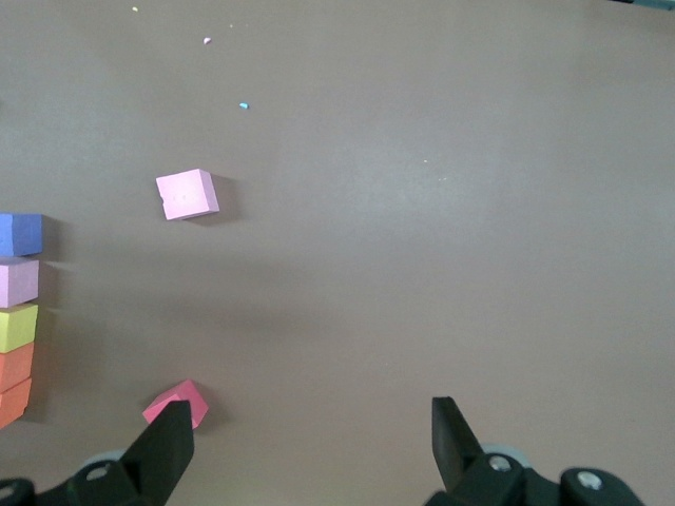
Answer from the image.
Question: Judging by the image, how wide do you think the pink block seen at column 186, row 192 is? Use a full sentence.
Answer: The pink block seen at column 186, row 192 measures 7.1 cm across.

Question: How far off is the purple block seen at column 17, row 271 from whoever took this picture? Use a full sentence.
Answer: The purple block seen at column 17, row 271 sits 58.3 cm from the camera.

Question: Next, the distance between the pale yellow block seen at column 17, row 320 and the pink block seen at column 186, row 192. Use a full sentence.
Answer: The 3D distance between the pale yellow block seen at column 17, row 320 and the pink block seen at column 186, row 192 comes to 32.2 cm.

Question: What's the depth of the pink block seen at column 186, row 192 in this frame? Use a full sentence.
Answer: The pink block seen at column 186, row 192 appears at a camera distance of 56.6 cm.

